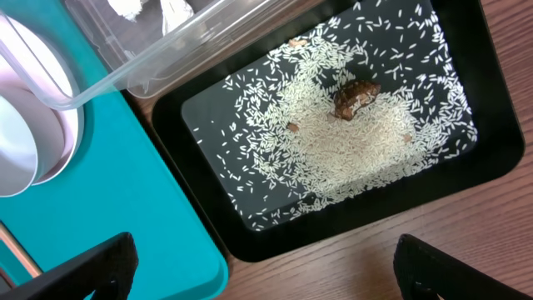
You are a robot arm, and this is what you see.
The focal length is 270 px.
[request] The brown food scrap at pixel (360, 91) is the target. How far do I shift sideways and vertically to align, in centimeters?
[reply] 8.0cm right, then 2.1cm up
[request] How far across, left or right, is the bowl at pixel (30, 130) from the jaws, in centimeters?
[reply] 22.0cm left
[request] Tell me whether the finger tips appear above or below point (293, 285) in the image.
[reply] above
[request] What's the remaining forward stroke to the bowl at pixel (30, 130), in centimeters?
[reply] 16.1cm
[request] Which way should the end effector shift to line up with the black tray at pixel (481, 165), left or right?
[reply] right
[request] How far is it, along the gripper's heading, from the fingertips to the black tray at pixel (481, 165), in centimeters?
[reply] 13.9cm
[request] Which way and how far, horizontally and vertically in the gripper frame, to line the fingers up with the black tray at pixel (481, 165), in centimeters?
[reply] 19.2cm right, then 4.1cm down
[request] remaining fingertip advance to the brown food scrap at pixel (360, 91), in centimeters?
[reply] 15.6cm
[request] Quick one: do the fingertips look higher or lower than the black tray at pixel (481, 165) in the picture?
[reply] lower
